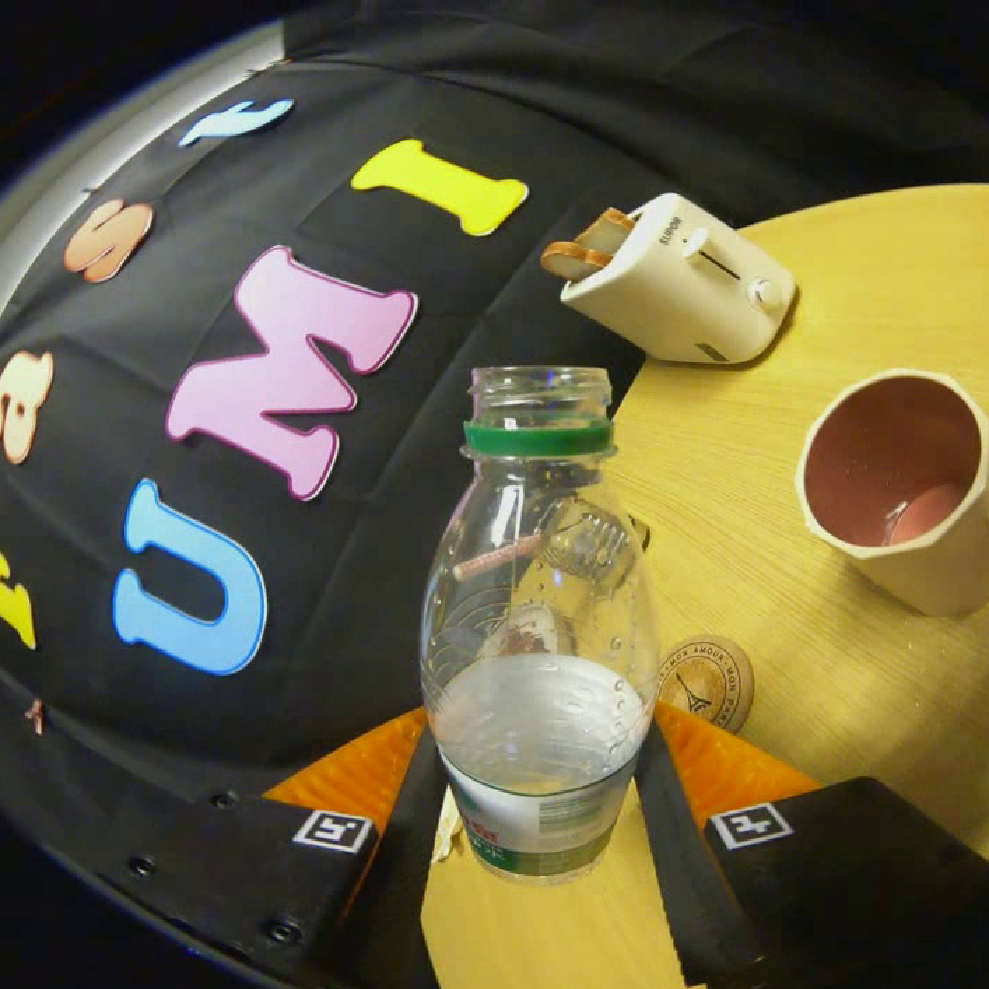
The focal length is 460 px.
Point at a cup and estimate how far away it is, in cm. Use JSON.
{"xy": [904, 487], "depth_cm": 15.9}
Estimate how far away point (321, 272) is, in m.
0.510
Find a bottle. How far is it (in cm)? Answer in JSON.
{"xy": [537, 603], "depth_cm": 8.6}
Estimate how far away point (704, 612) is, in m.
0.293
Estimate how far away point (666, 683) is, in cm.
27.9
